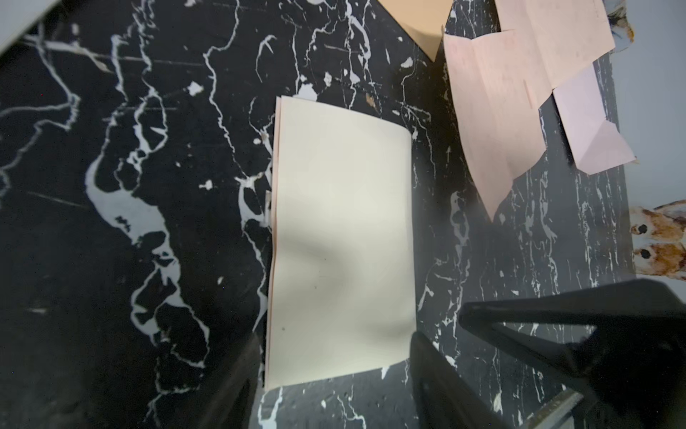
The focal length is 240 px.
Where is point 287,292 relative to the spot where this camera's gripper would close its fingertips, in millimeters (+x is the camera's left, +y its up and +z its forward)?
(25, 10, 29)

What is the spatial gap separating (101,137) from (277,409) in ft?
0.447

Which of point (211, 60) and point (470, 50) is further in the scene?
point (470, 50)

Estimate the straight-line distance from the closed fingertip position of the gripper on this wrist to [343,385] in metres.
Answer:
0.060

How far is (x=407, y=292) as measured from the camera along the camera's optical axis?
0.540 ft

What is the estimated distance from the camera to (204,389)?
0.219 feet

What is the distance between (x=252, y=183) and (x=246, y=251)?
0.032m

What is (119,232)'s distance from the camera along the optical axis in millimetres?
94

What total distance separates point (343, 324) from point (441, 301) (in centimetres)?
8.9

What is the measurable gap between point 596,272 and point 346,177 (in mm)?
455

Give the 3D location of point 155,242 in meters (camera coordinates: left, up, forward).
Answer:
(0.075, -0.013, 0.099)

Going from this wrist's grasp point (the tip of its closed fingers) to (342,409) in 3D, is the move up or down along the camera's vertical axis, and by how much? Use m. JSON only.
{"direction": "down", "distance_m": 0.056}

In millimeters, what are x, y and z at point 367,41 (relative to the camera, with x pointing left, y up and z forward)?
(-22, 110, 167)

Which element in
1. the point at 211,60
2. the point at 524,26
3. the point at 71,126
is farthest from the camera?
the point at 524,26

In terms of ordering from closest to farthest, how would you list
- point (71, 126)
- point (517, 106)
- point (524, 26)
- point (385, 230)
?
point (71, 126) < point (385, 230) < point (517, 106) < point (524, 26)

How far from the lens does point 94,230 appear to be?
0.090 metres

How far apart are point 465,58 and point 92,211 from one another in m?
0.273

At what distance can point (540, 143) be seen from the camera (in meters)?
0.292

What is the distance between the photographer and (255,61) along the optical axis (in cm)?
12.7

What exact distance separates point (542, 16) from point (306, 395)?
46.9 centimetres

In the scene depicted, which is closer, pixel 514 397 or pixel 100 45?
pixel 100 45

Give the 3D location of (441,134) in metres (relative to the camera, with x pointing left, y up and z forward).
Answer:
(-0.088, 0.058, 0.200)

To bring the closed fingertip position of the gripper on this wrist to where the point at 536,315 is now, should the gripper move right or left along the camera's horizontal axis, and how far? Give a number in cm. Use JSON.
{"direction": "right", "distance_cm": 8.5}

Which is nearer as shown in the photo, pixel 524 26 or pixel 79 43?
pixel 79 43

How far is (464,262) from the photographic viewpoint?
7.94 inches

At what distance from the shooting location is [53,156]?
0.087m

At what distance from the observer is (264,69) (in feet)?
0.423
